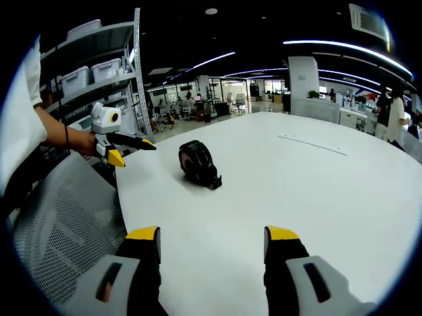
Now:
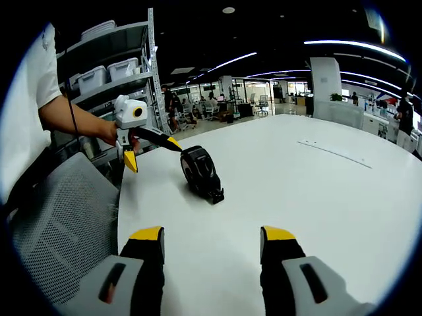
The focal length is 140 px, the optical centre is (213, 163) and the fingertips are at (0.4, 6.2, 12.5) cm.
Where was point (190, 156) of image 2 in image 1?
[191, 148]
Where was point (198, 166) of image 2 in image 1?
[198, 157]
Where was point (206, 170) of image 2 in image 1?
[206, 159]
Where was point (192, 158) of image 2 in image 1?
[193, 151]
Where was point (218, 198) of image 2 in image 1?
[217, 183]
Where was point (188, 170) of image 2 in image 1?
[189, 161]
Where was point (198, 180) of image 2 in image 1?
[198, 170]
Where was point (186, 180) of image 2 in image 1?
[184, 172]
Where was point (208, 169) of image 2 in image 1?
[208, 159]
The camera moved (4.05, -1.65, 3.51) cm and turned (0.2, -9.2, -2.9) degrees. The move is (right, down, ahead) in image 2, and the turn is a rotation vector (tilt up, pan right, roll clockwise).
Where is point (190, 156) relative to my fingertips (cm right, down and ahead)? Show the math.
In image 1: (191, 148)
Lens distortion: small
Corrected for the turn = (191, 148) rotated by (-0.2, 9.2, 2.9) degrees = (214, 148)
Parallax in x = 214 − 190 = 24 px
Pixels from centre = 214 − 213 = 1 px
Depth = (focal length × move right − pixels from centre × move ahead) ÷ parallax = (140 × 4.05 − 1 × 3.51) ÷ 24 = (567 − 3.51) ÷ 24 = 563.49 ÷ 24 = 23.5 cm
Right of the camera = (x − centre x) × depth ÷ focal length = (190 − 213) × 23.5 ÷ 140 = -3.9 cm
Down from the camera = (y − centre y) × depth ÷ focal length = (156 − 163) × 23.5 ÷ 140 = -1.2 cm
From the fingertips = (right, down, depth) − fingertips = (-3.9, -1.2, 23.5) − (0.4, 6.2, 12.5) = (-4.3, -7.4, 11.0) cm
Would the fingertips close on that exact spot? no
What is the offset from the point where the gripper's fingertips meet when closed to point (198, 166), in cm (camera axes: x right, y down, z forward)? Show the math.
In image 1: (198, 157)
Lens distortion: small
Corrected for the turn = (198, 157) rotated by (-0.2, 9.2, 2.9) degrees = (221, 157)
Parallax in x = 221 − 198 = 23 px
Pixels from centre = 221 − 213 = 8 px
Depth = (focal length × move right − pixels from centre × move ahead) ÷ parallax = (140 × 4.05 − 8 × 3.51) ÷ 23 = (567 − 28.08) ÷ 23 = 538.92 ÷ 23 = 23.4 cm
Right of the camera = (x − centre x) × depth ÷ focal length = (198 − 213) × 23.4 ÷ 140 = -2.5 cm
Down from the camera = (y − centre y) × depth ÷ focal length = (166 − 163) × 23.4 ÷ 140 = 0.5 cm
From the fingertips = (right, down, depth) − fingertips = (-2.5, 0.5, 23.4) − (0.4, 6.2, 12.5) = (-2.9, -5.7, 10.9) cm
Would the fingertips close on that exact spot? no
